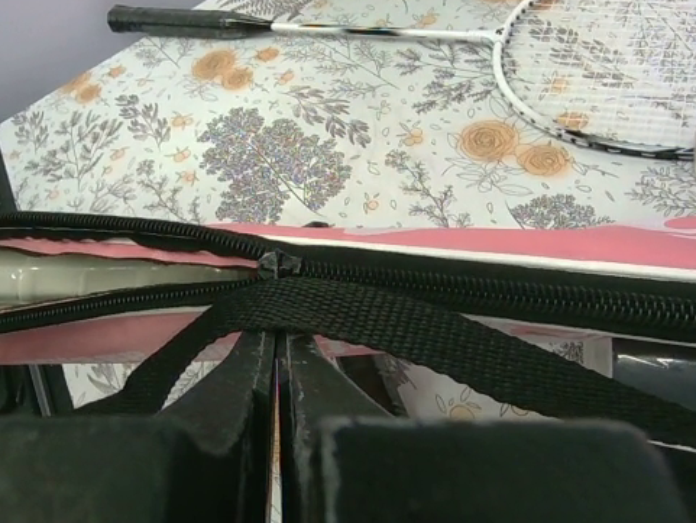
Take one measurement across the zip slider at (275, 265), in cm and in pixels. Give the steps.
Actual span ≈ 1.1 cm
Edges: (258, 265), (300, 265)
Span in pixels = 300 - 258 = 42 px
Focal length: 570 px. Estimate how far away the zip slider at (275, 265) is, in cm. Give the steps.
Depth = focal length · actual span / span in pixels = 570 · 1.1 / 42 = 14.9 cm
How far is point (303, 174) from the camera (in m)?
0.429
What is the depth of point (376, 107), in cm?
44.7
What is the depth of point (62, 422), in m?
0.034
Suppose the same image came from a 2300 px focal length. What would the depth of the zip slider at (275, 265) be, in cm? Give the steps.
Depth = focal length · actual span / span in pixels = 2300 · 1.1 / 42 = 60.2 cm
